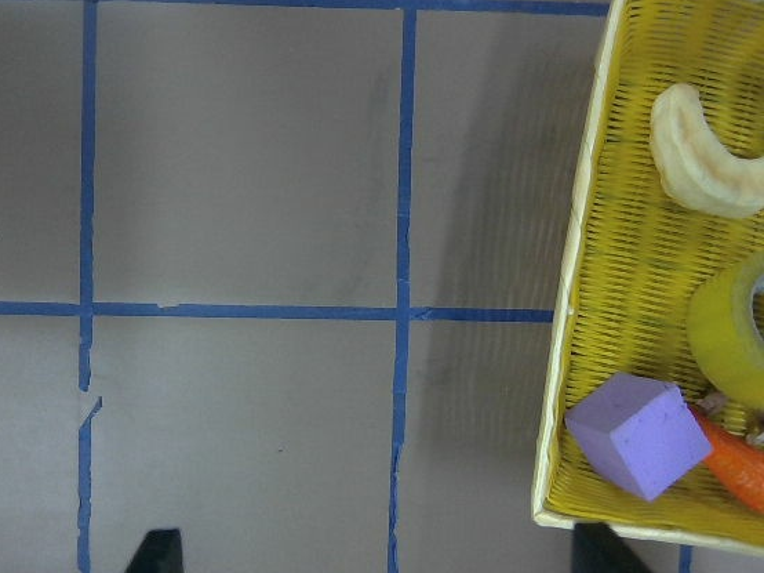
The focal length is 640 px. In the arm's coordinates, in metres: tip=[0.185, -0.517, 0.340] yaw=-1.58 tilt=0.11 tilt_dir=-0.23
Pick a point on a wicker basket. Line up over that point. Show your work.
Wicker basket: at (640, 251)
Where the gripper would land: (333, 387)
Gap right in the image ≈ 0.242 m
Gap up in the image ≈ 0.103 m
Image right, in the arm's axes = (cos(yaw), sin(yaw)) = (cos(-1.58), sin(-1.58)) = (-0.009, -1.000)
Image up, in the arm's axes = (-sin(yaw), cos(yaw)) = (1.000, -0.009)
Move = gap right × image right + gap up × image up = 0.242 × (-0.009, -1.000) + 0.103 × (1.000, -0.009) = (0.101, -0.243) m
Target = tip + move = (0.185, -0.517) + (0.101, -0.243) = (0.286, -0.760) m
Length of the move = √(0.101² + (-0.243)²) = 0.263 m
Already lined up (within 0.02 m)? 0.263 ≥ 0.02, so no
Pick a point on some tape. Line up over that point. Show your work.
Tape: at (726, 338)
Where the gripper would land: (333, 387)
Gap right in the image ≈ 0.273 m
Gap up in the image ≈ 0.037 m
Image right, in the arm's axes = (cos(yaw), sin(yaw)) = (cos(-1.58), sin(-1.58)) = (-0.009, -1.000)
Image up, in the arm's axes = (-sin(yaw), cos(yaw)) = (1.000, -0.009)
Move = gap right × image right + gap up × image up = 0.273 × (-0.009, -1.000) + 0.037 × (1.000, -0.009) = (0.035, -0.273) m
Target = tip + move = (0.185, -0.517) + (0.035, -0.273) = (0.220, -0.790) m
Length of the move = √(0.035² + (-0.273)²) = 0.275 m
Already lined up (within 0.02 m)? 0.275 ≥ 0.02, so no
